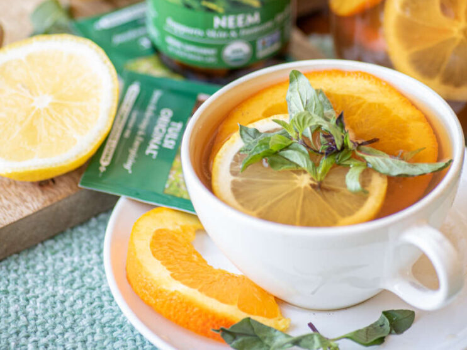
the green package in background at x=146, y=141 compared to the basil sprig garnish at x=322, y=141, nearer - The basil sprig garnish
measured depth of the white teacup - 349 millimeters
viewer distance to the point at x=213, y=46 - 507 millimeters
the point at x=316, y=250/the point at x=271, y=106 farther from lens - The point at x=271, y=106
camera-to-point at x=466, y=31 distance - 458 millimeters
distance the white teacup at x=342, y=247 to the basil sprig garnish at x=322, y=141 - 46 millimeters
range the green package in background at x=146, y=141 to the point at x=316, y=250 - 148 millimeters
